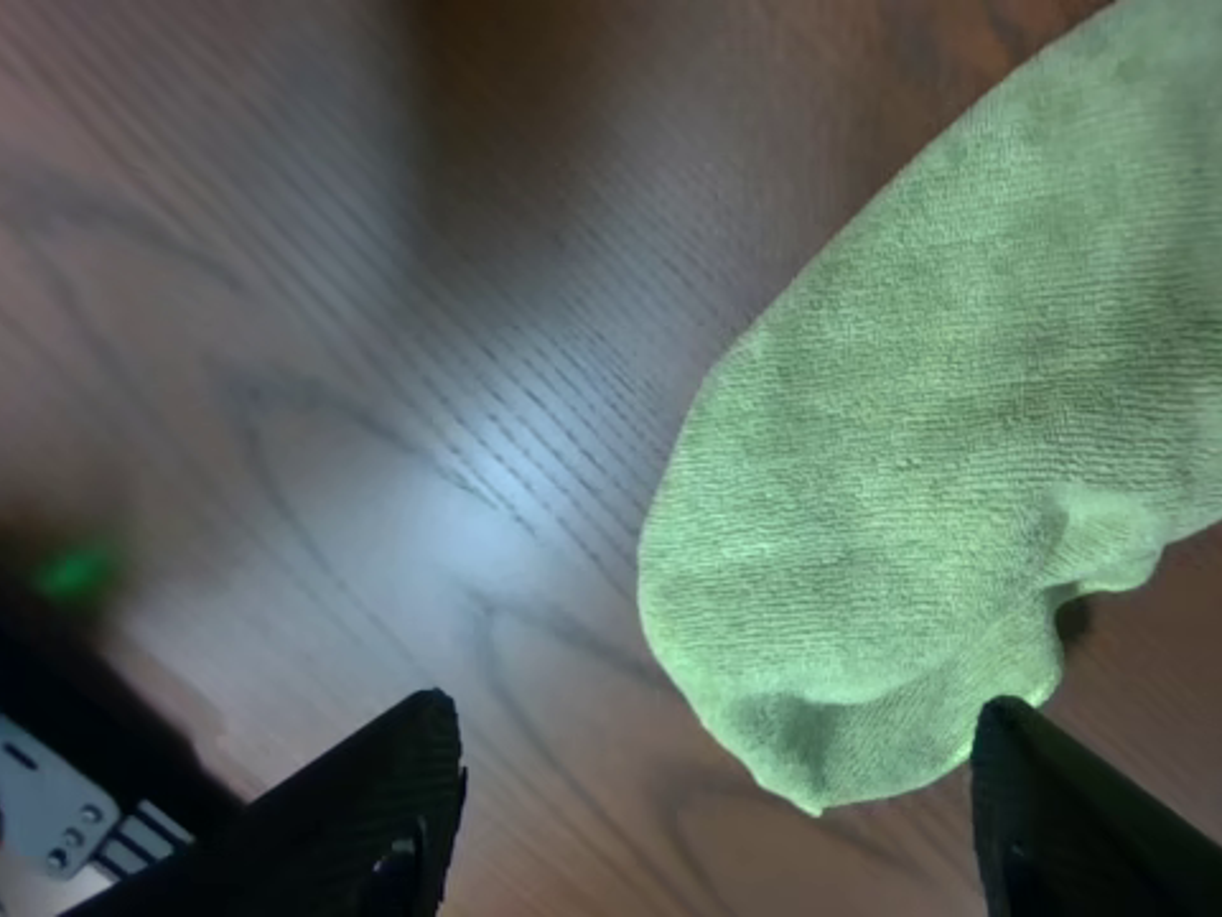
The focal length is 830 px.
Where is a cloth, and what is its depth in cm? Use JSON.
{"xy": [1179, 281], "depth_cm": 17.8}
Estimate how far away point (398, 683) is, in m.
0.311
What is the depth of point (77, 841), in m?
0.328
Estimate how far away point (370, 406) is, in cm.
27.1
